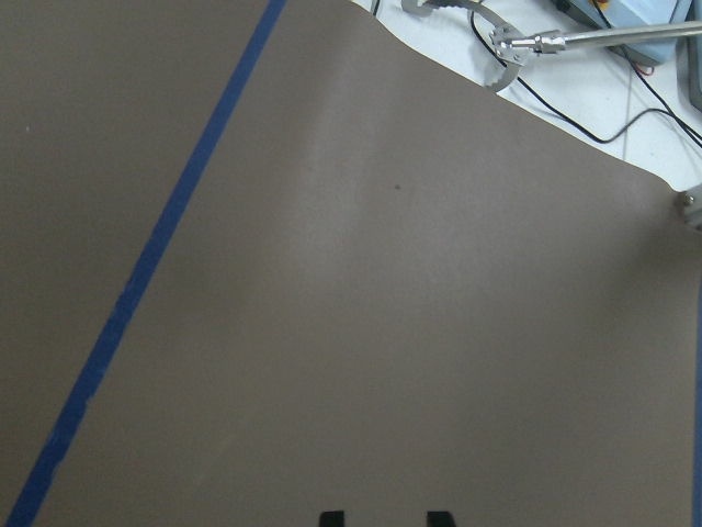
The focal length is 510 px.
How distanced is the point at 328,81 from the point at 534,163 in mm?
169

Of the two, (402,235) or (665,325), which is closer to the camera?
(402,235)

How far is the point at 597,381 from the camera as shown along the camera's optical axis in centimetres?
35.2

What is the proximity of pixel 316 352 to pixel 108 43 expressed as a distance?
21.6 cm

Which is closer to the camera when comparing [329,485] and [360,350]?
[329,485]

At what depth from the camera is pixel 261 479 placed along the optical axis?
258 mm

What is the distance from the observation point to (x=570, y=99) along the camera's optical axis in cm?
58.4

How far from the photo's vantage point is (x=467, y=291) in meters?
0.336

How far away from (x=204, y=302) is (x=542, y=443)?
225 millimetres

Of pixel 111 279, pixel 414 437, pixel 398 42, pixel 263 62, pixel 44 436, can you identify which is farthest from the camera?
pixel 398 42

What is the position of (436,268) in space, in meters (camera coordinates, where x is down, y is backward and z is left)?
(0.001, -0.332, -0.055)

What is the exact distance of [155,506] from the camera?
0.238 meters

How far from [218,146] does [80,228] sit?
89mm

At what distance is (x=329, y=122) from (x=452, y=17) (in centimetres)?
30.6

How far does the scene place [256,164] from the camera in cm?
30.7

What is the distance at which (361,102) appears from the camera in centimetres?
34.8

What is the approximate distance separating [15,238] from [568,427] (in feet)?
1.111

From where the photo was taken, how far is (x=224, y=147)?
0.302m

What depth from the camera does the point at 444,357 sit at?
0.315m

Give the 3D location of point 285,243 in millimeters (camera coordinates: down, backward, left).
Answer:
(-14, -299, 39)

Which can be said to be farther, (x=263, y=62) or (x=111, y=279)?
(x=263, y=62)

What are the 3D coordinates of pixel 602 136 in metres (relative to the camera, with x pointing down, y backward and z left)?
(-0.149, -0.587, -0.289)

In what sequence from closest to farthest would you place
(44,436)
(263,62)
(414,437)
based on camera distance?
(44,436)
(414,437)
(263,62)
